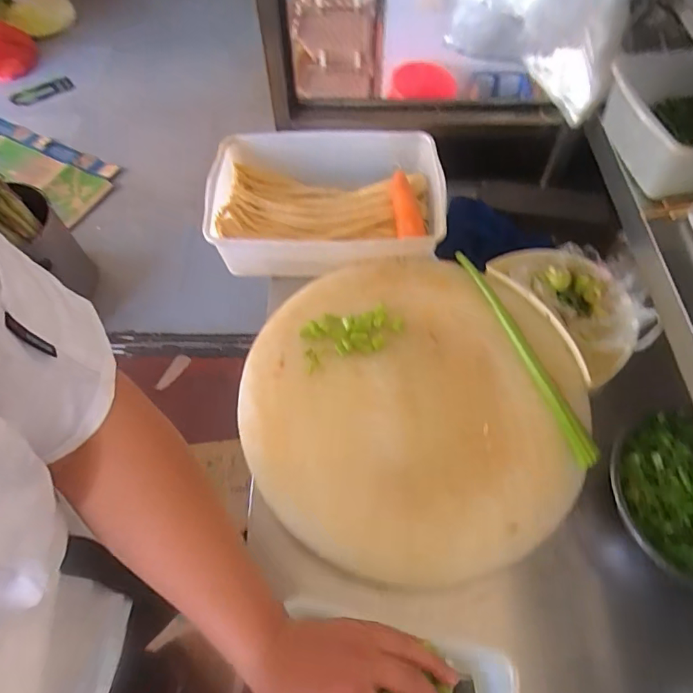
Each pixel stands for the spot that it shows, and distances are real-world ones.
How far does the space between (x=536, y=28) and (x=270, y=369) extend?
0.639 meters

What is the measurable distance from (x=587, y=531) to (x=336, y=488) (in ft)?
1.344

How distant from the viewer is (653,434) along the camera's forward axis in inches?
25.00

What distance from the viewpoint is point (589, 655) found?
63.8 centimetres

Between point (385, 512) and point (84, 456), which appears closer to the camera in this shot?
point (84, 456)

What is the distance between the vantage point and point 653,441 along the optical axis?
63.5 centimetres

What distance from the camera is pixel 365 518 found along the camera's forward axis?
628mm

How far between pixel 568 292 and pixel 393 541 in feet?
1.473

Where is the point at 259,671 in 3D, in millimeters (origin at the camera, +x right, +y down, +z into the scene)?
(-71, 266, 415)

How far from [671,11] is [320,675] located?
988 mm

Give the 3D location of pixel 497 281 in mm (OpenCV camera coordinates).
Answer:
(233, -101, 762)

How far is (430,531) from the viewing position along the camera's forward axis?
24.03 inches

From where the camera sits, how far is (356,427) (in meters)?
0.672

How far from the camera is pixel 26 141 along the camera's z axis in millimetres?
2243

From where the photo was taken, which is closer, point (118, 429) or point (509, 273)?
point (118, 429)

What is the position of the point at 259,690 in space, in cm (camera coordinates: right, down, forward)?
(-7.0, 27.8, 40.9)

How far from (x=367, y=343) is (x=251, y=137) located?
46.9 cm

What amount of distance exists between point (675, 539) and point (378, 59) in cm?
226.7

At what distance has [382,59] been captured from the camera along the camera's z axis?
7.252ft

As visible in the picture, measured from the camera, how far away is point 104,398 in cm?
36.5

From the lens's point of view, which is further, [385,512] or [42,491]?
[385,512]

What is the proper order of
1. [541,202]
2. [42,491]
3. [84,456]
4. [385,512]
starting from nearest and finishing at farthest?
1. [42,491]
2. [84,456]
3. [385,512]
4. [541,202]

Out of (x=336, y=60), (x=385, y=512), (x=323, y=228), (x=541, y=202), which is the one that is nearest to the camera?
(x=385, y=512)
